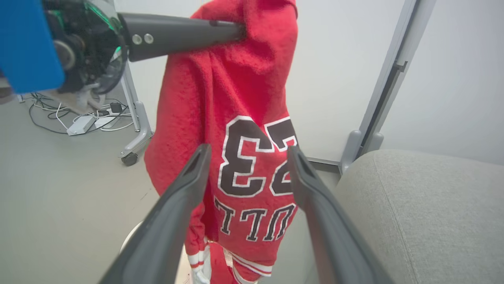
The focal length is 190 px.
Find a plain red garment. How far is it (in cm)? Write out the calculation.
Position in the image: (223, 107)
Endpoints: (152, 140), (295, 140)
Size in pixels = 295 - 152 = 143 px
Physical size ≈ 11.3 cm
Depth = focal length · physical size / size in pixels = 190 · 11.3 / 143 = 15.0 cm
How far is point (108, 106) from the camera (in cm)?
125.8
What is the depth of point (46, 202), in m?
0.67
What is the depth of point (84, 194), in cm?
71.2
